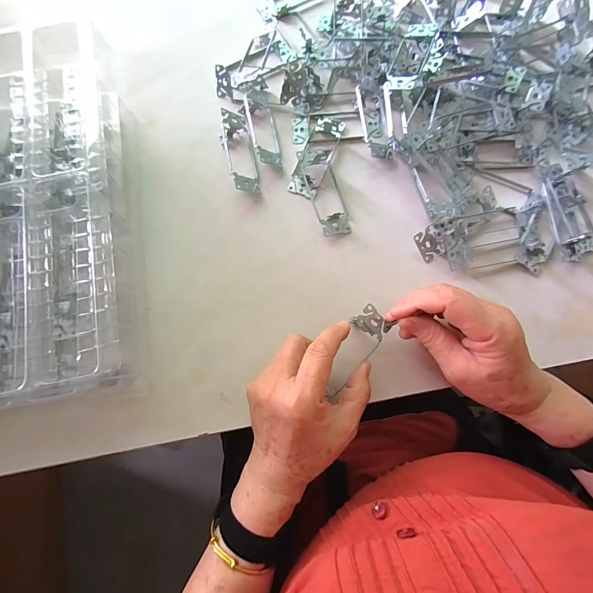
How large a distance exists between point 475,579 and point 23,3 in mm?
834

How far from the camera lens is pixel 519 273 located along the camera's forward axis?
0.334 m

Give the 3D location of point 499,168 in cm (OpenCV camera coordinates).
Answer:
(23.7, -15.0, 36.3)

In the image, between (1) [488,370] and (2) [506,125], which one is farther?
(2) [506,125]

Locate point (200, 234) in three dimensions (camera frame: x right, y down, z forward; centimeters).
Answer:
(-10.6, -6.9, 34.5)

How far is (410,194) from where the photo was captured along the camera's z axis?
0.354 m

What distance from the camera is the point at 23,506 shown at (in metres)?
0.841

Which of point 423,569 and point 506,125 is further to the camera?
point 506,125

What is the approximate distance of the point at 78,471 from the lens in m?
0.997

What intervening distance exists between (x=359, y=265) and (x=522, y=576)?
0.257m

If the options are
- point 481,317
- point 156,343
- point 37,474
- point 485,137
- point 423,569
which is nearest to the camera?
point 423,569

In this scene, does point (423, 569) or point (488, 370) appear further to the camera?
point (488, 370)

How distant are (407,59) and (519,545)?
468mm

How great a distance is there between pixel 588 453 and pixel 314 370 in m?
0.231

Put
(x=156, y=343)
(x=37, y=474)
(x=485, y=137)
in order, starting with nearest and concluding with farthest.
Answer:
(x=156, y=343) < (x=485, y=137) < (x=37, y=474)

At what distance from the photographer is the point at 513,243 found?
0.332 m

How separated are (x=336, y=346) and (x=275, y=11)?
0.445 meters

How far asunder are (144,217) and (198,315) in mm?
128

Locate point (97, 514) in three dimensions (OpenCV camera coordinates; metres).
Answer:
(-0.651, 0.715, 1.020)

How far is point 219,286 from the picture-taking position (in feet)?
1.101

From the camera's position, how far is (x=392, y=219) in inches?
13.82

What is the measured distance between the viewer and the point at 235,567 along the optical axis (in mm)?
255

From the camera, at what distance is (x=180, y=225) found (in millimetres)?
349
